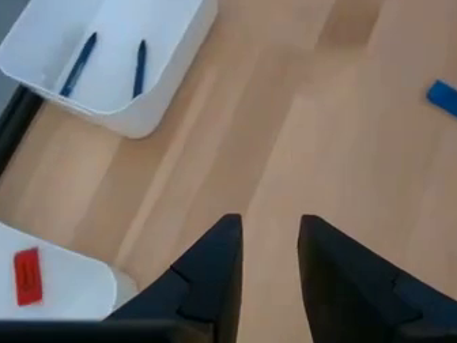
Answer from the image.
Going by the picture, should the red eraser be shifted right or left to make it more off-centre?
Left
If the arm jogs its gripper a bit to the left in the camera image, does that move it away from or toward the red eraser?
Toward
